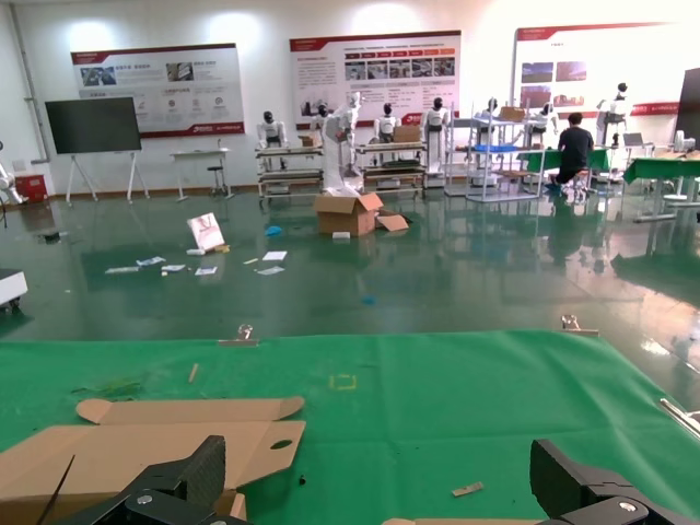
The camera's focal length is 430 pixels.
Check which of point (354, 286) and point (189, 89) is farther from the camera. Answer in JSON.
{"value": "point (189, 89)"}
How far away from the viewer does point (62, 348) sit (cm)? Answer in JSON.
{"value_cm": 77}
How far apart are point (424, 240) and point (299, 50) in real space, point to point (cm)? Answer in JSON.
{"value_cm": 423}
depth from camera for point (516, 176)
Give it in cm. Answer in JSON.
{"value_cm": 659}
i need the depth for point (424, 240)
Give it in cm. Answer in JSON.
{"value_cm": 463}
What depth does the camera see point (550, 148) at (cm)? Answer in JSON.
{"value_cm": 650}
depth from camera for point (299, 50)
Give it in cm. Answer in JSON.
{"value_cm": 688}
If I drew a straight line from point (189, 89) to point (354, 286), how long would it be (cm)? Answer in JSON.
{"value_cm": 530}
